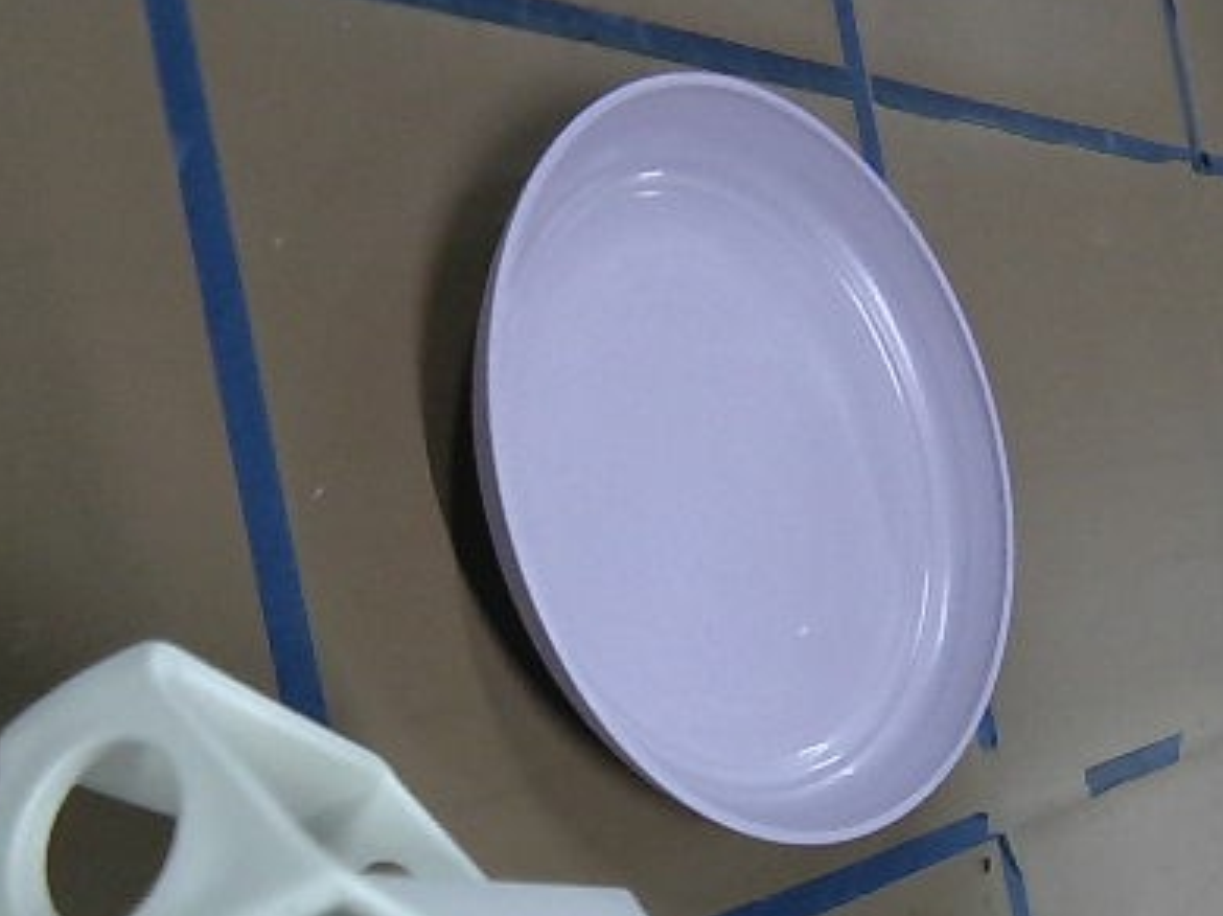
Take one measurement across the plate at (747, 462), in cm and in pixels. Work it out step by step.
Real size ≈ 19.4 cm
Opposite edges: (646, 83), (835, 838)
Size in pixels = √((835 − 646)² + (838 − 83)²) = 778 px
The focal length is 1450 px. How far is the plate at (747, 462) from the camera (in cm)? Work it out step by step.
Depth = focal length × real size ÷ size in pixels = 1450 × 19.4 ÷ 778 = 36.2 cm
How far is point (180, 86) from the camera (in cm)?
29.2
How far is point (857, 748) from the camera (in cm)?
40.2
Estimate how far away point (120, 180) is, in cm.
28.1
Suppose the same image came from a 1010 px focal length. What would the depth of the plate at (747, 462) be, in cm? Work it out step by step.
Depth = focal length × real size ÷ size in pixels = 1010 × 19.4 ÷ 778 = 25.2 cm
